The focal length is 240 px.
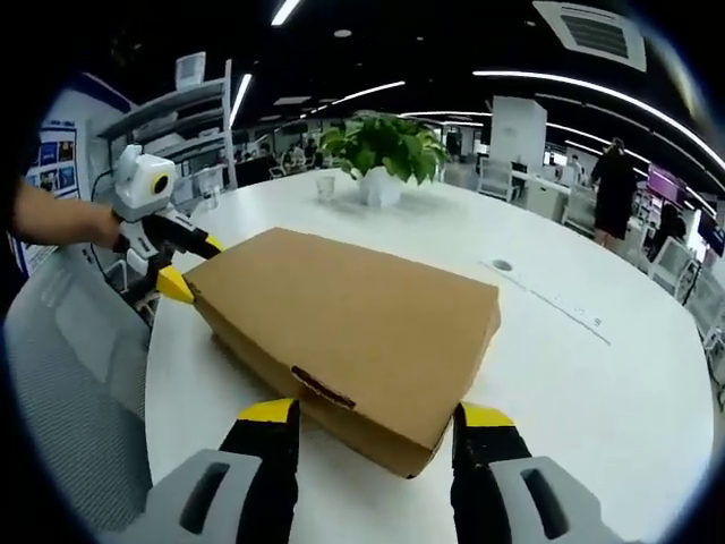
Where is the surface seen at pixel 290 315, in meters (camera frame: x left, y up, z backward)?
(0.053, -0.015, -0.147)

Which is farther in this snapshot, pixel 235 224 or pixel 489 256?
pixel 235 224

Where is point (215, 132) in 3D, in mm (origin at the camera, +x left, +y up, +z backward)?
(2111, 2135, -2141)

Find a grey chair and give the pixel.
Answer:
[69,385]

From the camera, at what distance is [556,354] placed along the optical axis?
23.0cm

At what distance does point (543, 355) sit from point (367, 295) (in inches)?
9.20

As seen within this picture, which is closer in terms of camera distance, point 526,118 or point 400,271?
point 400,271

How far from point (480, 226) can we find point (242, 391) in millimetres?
642

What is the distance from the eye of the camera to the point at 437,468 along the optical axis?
14.6 cm

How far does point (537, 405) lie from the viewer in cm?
18.0

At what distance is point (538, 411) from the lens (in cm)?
17.4

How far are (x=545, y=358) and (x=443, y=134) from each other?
20.800 feet

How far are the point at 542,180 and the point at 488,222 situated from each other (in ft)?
8.511

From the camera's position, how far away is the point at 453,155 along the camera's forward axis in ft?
16.425

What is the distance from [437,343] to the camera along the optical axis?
0.125 m

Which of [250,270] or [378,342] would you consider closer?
[378,342]

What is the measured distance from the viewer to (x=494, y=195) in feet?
8.955

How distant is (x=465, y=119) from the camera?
14.631 ft
